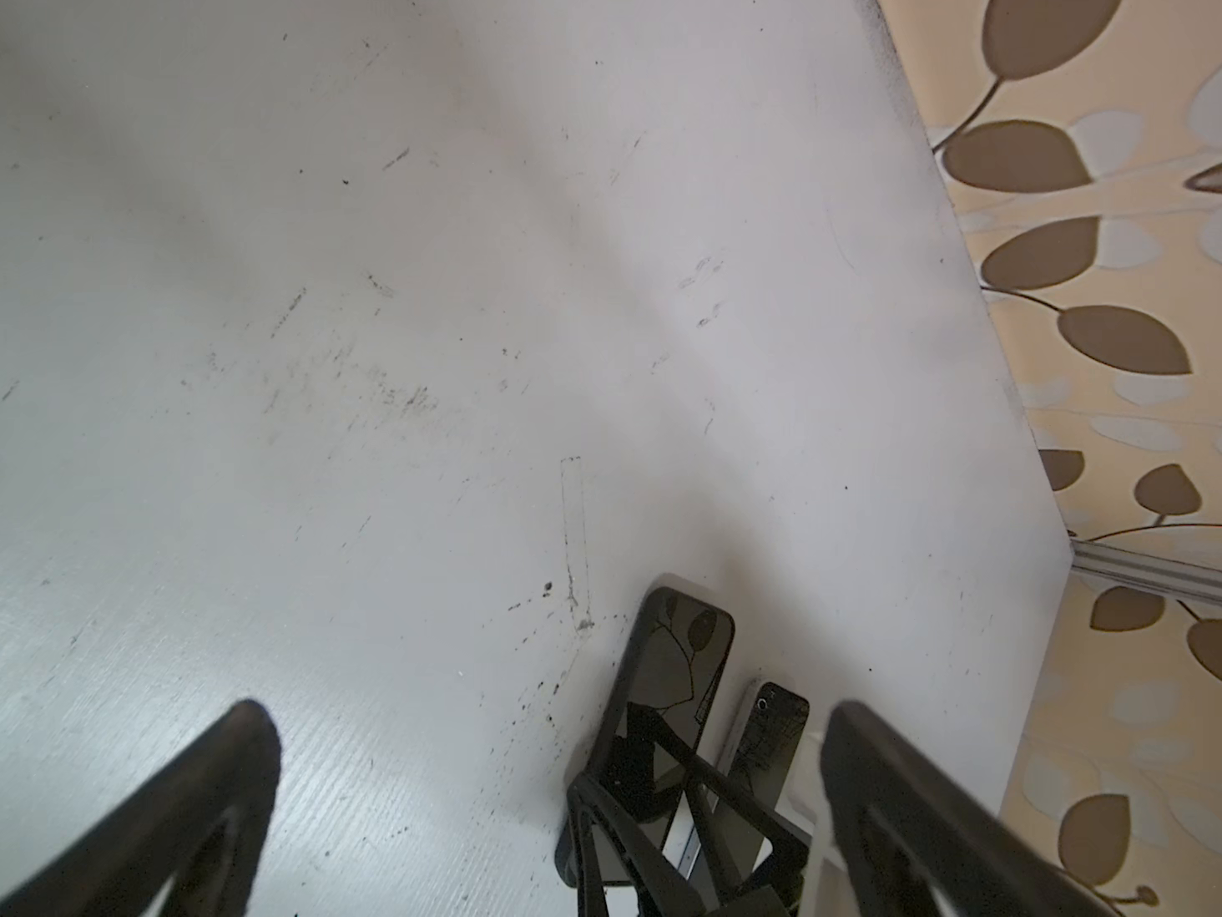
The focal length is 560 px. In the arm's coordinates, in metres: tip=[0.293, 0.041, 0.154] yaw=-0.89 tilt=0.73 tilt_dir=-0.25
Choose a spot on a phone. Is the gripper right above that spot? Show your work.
Phone: pixel (674, 661)
Spot straight below the gripper: (323, 542)
Error right in the picture ~ 0.183 m
Error up in the picture ~ -0.090 m
Picture right, in the arm's axes = (cos(yaw), sin(yaw)) = (cos(-0.89), sin(-0.89)) = (0.629, -0.777)
Picture up, in the arm's axes = (-sin(yaw), cos(yaw)) = (0.777, 0.629)
Move = error right * picture right + error up * picture up = 0.183 * (0.629, -0.777) + (-0.090) * (0.777, 0.629) = (0.045, -0.199) m
Target = tip + move = (0.293, 0.041) + (0.045, -0.199) = (0.338, -0.158) m
Distance to move = sqrt(0.045**2 + (-0.199)**2) = 0.204 m
Lined up (within 0.02 m)? 0.204 >= 0.02, so no
